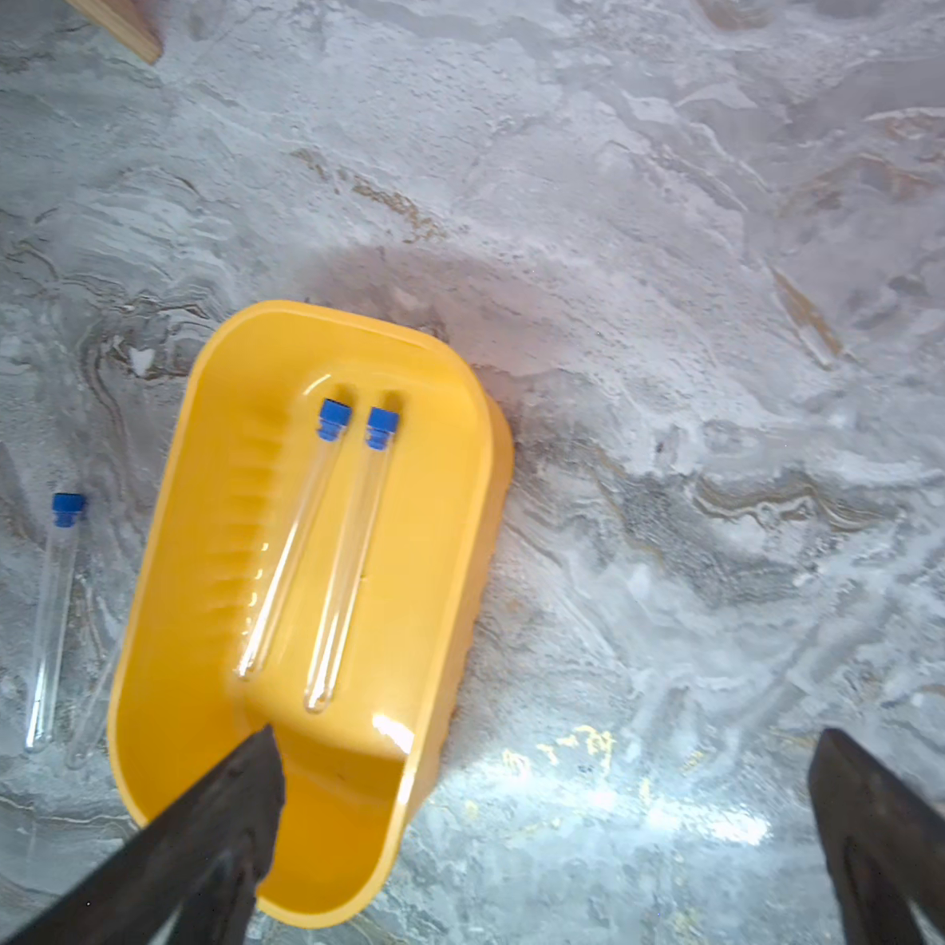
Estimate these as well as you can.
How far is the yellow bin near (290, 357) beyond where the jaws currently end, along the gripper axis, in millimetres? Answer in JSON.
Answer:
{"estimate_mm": 221}
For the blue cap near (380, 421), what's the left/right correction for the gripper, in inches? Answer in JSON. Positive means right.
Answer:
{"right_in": -3.4}
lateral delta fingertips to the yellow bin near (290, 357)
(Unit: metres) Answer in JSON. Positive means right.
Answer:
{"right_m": -0.138}
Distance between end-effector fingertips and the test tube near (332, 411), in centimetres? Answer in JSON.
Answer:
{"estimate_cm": 24.6}
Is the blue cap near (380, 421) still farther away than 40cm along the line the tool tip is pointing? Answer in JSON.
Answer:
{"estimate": false}
